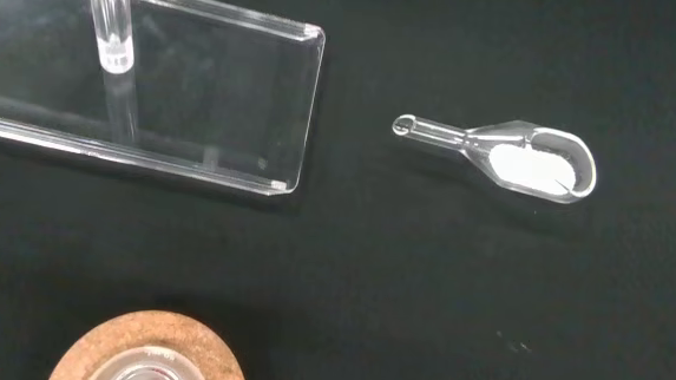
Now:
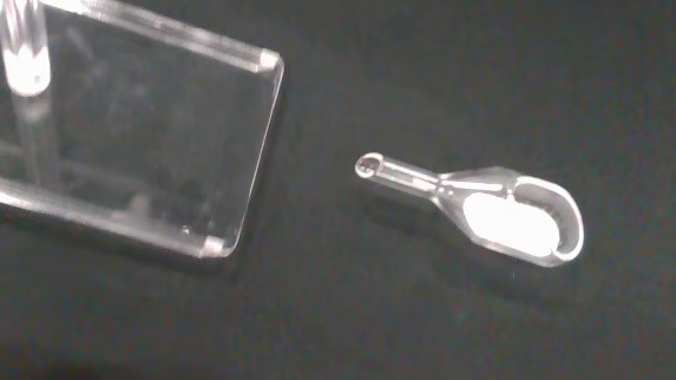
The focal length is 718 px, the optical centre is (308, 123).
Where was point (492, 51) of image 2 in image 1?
[512, 16]
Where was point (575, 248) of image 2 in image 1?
[588, 186]
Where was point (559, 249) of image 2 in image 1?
[575, 188]
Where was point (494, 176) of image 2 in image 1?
[515, 128]
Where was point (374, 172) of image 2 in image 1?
[409, 131]
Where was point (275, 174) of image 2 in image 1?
[324, 132]
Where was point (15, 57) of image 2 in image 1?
[106, 43]
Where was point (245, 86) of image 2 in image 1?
[293, 54]
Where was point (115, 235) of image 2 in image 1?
[194, 187]
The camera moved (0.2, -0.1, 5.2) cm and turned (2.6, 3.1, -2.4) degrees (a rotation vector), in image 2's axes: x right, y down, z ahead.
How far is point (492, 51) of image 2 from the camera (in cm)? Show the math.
Same point in image 1: (512, 16)
Lens distortion: small
Corrected for the turn = (512, 16) rotated by (-2.6, -3.1, 2.4) degrees = (473, 58)
Disparity in x = 473 − 492 = -19 px
Pixels from centre = 473 − 308 = 165 px
Depth = (focal length × move right − pixels from centre × move ahead) / disparity = (718 × 0.2 − 165 × 5.2) / (-19) = (143.6 − 858) / (-19) = -714.4 / (-19) = 37.6 cm
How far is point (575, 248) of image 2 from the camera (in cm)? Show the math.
Same point in image 1: (588, 186)
Lens distortion: small
Corrected for the turn = (588, 186) rotated by (-2.6, -3.1, 2.4) degrees = (542, 228)
Disparity in x = 542 − 575 = -33 px
Pixels from centre = 542 − 308 = 234 px
Depth = (focal length × move right − pixels from centre × move ahead) / disparity = (718 × 0.2 − 234 × 5.2) / (-33) = (143.6 − 1216.8) / (-33) = -1073.2 / (-33) = 32.5 cm
